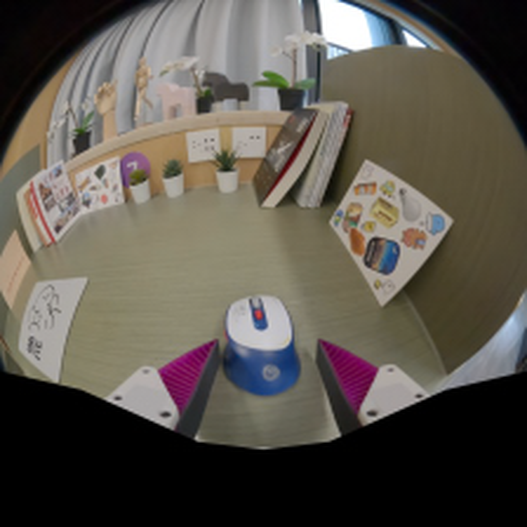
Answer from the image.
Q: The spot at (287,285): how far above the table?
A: approx. 0.0 cm
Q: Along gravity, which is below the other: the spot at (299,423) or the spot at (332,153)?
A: the spot at (299,423)
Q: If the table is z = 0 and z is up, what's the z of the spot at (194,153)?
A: approx. 10.2 cm
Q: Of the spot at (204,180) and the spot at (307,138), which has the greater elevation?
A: the spot at (307,138)
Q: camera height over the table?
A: approx. 20.0 cm
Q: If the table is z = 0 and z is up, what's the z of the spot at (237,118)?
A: approx. 18.9 cm
